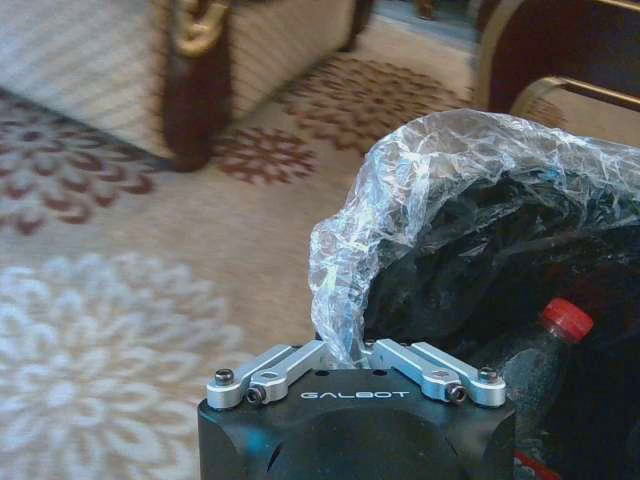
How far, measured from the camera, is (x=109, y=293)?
573mm

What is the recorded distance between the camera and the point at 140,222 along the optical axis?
678 millimetres

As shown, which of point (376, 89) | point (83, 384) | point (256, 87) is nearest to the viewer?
point (83, 384)

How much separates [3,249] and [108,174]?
223 mm

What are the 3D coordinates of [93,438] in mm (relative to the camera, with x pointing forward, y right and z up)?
(442, -260, -219)

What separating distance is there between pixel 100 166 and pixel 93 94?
15.2 cm

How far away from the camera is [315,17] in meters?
0.99

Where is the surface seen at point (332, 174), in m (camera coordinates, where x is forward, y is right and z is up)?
(0.850, 0.021, 0.152)

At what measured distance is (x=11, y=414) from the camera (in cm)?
44.7

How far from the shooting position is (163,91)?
2.066 feet

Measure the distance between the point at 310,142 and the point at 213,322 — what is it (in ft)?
1.71

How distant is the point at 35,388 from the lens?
46.9cm

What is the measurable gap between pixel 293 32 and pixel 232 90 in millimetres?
260

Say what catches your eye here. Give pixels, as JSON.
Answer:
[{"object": "crinkled clear liner", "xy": [400, 200]}, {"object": "red cap", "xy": [567, 318]}]

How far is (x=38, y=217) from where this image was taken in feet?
2.14

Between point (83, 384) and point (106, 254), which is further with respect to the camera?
point (106, 254)

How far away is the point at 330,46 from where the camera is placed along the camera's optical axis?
116.9 centimetres

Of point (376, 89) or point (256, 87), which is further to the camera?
point (376, 89)
